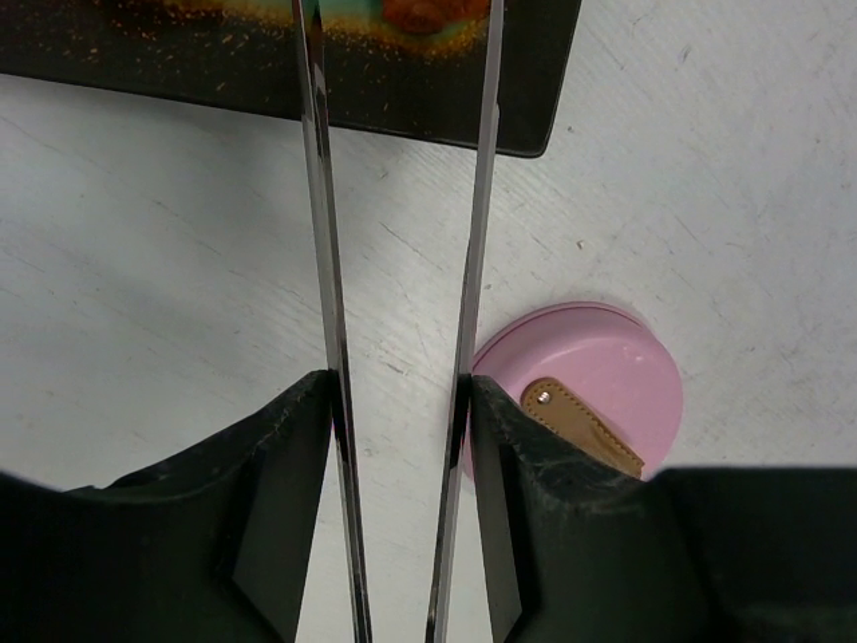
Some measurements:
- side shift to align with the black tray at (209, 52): left by 5.7 cm
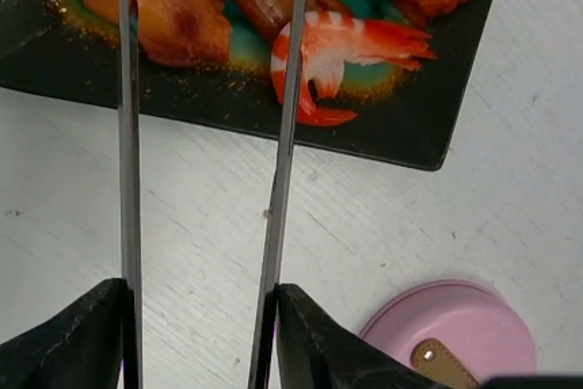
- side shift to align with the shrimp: right by 5.1 cm
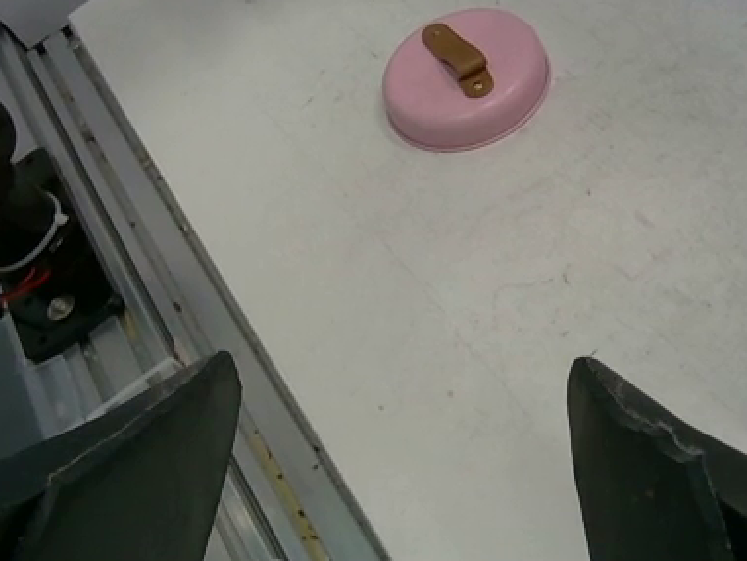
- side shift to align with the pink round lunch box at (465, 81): right by 2.3 cm
